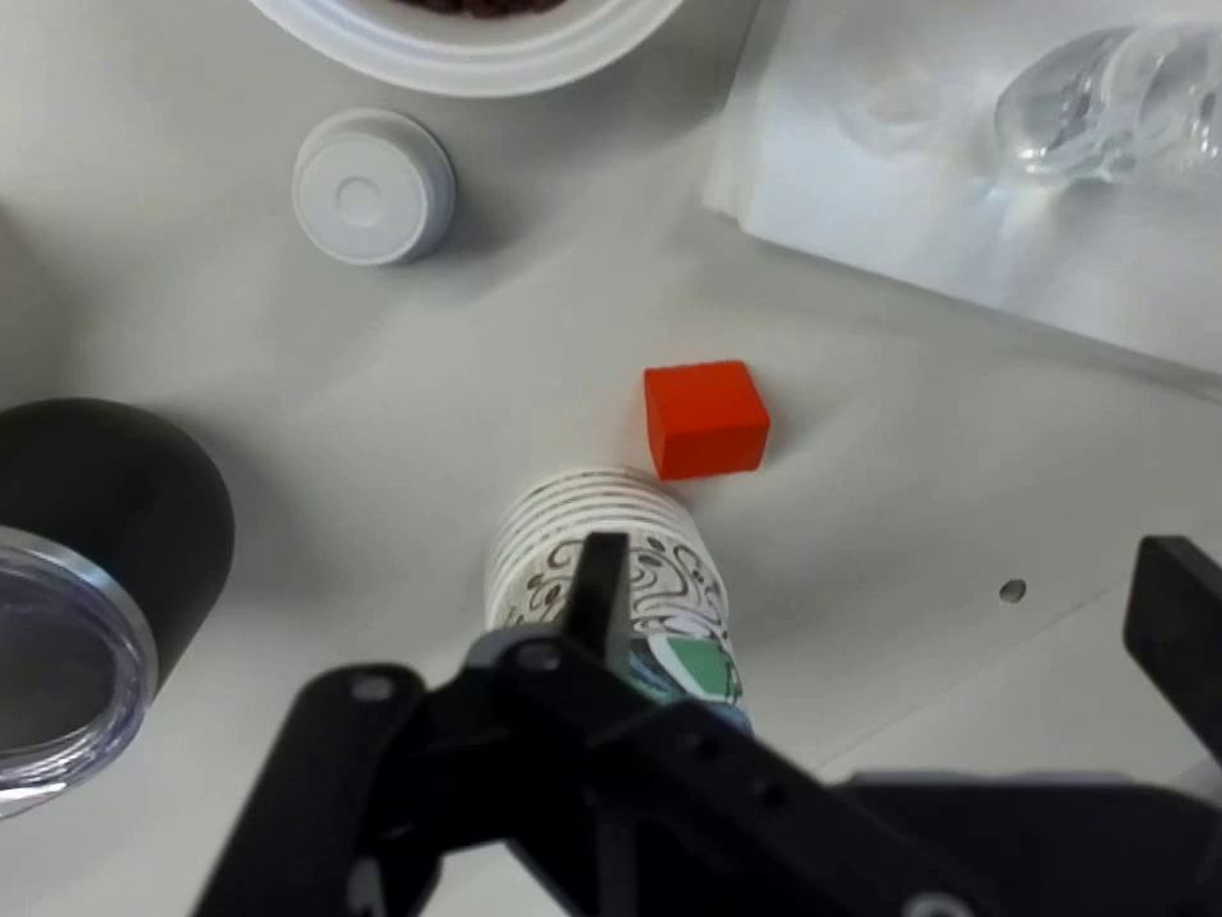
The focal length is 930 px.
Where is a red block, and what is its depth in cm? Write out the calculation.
Position in the image: (708, 412)
Edge pixels: (648, 425), (767, 414)
Size in the image = sqrt((767 - 648)^2 + (425 - 414)^2) = 120 px
Actual size: about 4.4 cm
Distance = focal length * actual size / size in the image = 930 * 4.4 / 120 = 34.1 cm
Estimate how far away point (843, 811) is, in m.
0.081
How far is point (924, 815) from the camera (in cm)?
9.0
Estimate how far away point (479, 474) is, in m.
0.362
